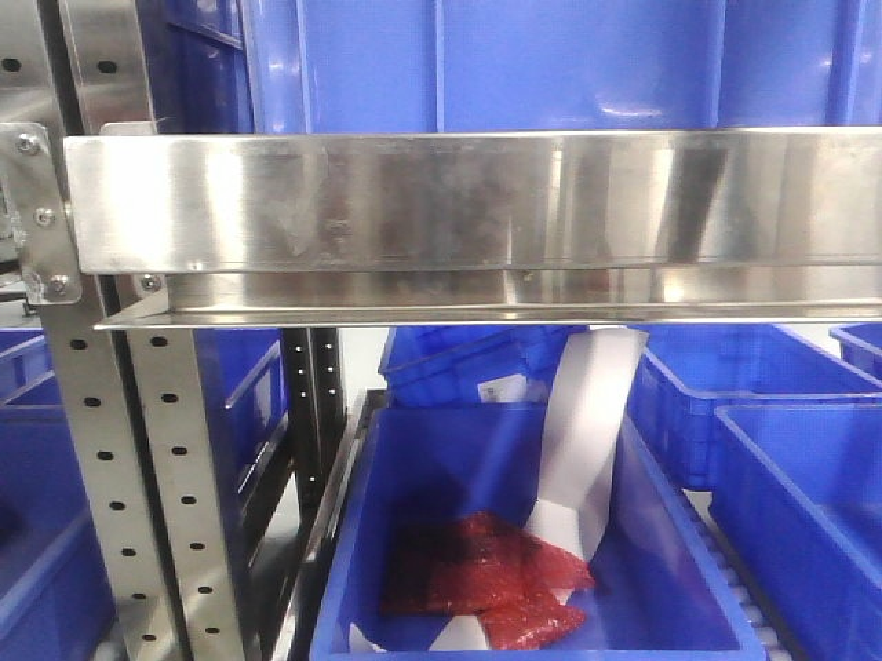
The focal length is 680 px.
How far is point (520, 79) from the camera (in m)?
0.343
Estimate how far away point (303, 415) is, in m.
1.332
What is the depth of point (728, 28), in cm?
34.0
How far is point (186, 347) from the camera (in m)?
0.521
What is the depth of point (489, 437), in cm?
96.7
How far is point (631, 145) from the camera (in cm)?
33.8
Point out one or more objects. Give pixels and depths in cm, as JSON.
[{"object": "blue bin", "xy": [797, 495], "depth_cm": 75.5}, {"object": "steel perforated upright post", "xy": [179, 431], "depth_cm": 55.1}, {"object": "blue bin", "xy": [47, 539], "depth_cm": 98.8}]
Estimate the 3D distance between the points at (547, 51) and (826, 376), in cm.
106.8
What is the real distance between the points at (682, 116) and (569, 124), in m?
0.058
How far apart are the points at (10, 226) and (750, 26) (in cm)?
48.0
